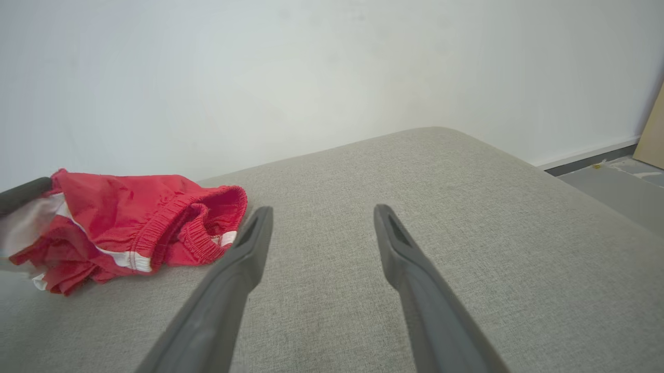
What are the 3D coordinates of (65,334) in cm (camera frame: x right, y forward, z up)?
(-23.8, 20.8, -11.4)

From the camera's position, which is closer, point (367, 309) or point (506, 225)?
point (367, 309)

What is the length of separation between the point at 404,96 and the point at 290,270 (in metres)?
0.540

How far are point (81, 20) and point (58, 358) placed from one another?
1.949 feet

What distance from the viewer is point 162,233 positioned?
23.6 cm

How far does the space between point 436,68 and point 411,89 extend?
0.072 meters

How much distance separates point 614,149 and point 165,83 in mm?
1287

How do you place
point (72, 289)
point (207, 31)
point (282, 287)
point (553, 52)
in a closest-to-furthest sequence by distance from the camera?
point (282, 287)
point (72, 289)
point (207, 31)
point (553, 52)

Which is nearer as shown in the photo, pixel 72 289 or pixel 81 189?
pixel 81 189

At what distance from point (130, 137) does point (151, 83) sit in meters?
0.133

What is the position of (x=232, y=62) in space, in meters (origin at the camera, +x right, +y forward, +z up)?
(-0.213, 0.519, 0.299)

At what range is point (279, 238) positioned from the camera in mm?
265

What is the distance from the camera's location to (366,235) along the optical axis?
0.251 metres

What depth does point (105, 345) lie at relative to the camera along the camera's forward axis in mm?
196

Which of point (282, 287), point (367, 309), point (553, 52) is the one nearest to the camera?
point (367, 309)

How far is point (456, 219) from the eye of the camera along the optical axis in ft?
0.825

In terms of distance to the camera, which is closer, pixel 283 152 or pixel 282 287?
pixel 282 287

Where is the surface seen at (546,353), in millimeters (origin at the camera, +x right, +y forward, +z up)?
(131, 150, -91)

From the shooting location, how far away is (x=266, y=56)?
0.525 meters

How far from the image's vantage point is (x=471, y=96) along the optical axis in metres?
0.632

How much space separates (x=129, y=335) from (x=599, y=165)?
4.026 ft

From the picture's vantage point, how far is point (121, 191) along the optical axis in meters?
0.252

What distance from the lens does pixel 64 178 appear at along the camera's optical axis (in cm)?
21.2
